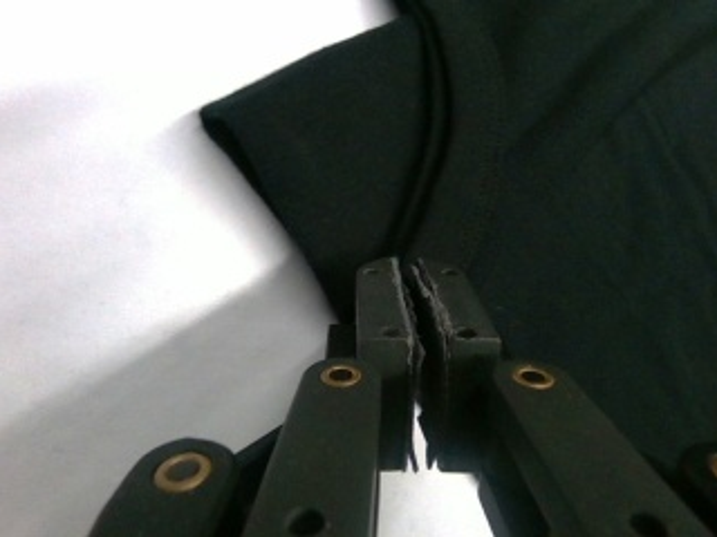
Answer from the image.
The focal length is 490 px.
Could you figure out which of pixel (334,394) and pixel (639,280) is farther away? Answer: pixel (639,280)
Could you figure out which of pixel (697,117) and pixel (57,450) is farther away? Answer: pixel (697,117)
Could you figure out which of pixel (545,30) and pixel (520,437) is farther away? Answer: pixel (545,30)
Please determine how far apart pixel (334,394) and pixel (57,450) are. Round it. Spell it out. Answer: six centimetres
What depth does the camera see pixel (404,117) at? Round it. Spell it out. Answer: fourteen centimetres
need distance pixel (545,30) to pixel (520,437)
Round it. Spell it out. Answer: eighteen centimetres
